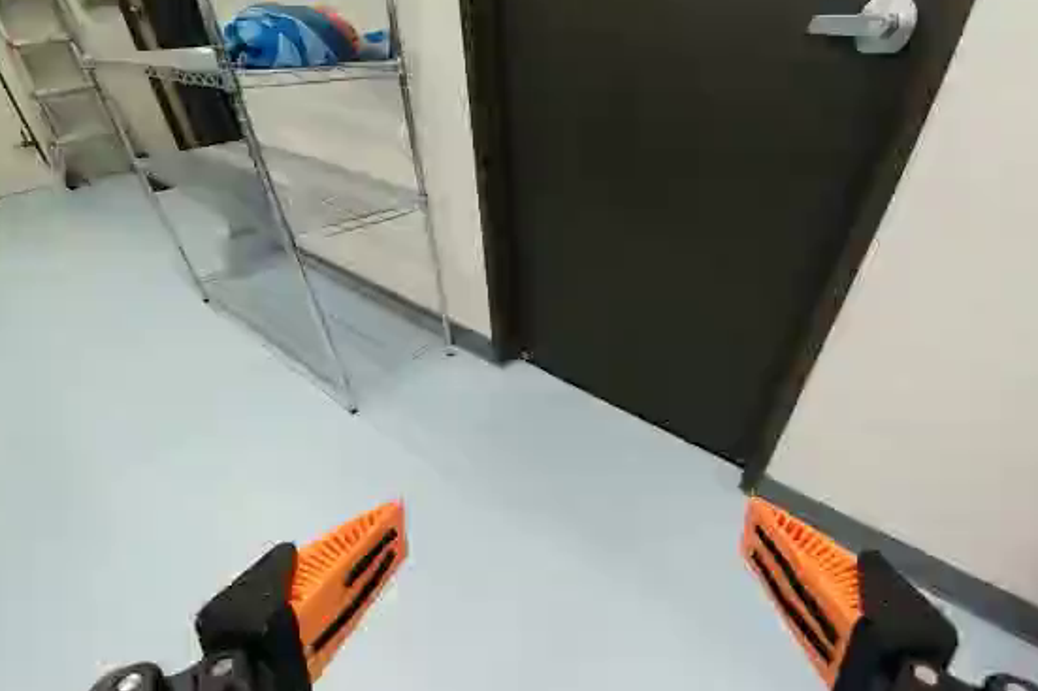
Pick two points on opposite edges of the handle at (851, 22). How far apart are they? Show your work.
Actual size: about 14.5 cm
Opposite edges: (810, 22), (916, 22)
Size in pixels = 916 - 810 = 106 px
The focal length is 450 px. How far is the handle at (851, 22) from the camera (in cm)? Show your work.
Depth = focal length * actual size / size in pixels = 450 * 14.5 / 106 = 61.6 cm
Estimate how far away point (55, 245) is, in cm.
243.7
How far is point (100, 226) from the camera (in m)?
2.671
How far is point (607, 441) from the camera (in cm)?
130.0
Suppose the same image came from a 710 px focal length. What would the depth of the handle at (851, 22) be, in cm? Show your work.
Depth = focal length * actual size / size in pixels = 710 * 14.5 / 106 = 97.1 cm
